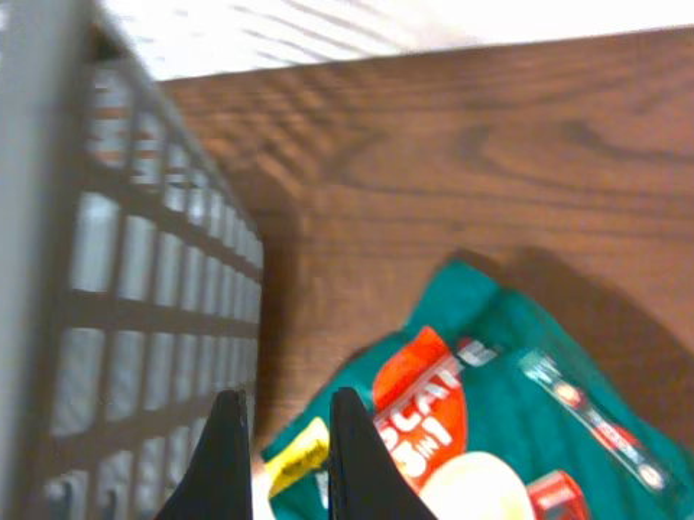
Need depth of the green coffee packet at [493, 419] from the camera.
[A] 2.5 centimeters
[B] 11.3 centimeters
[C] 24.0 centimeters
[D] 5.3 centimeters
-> [C] 24.0 centimeters
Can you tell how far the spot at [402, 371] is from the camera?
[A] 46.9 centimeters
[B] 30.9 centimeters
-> [B] 30.9 centimeters
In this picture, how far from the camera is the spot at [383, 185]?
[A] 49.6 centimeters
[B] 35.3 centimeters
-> [B] 35.3 centimeters
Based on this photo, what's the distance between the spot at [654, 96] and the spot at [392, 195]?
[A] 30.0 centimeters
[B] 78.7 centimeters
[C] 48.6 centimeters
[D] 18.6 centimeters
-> [D] 18.6 centimeters
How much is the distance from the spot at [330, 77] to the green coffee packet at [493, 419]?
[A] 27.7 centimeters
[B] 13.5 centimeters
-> [A] 27.7 centimeters
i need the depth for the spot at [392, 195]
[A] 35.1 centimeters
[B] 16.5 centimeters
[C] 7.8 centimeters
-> [A] 35.1 centimeters
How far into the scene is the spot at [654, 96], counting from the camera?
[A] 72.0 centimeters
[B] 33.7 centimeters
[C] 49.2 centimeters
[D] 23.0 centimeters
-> [B] 33.7 centimeters
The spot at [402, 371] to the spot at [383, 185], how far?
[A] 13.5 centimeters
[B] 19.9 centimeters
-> [A] 13.5 centimeters
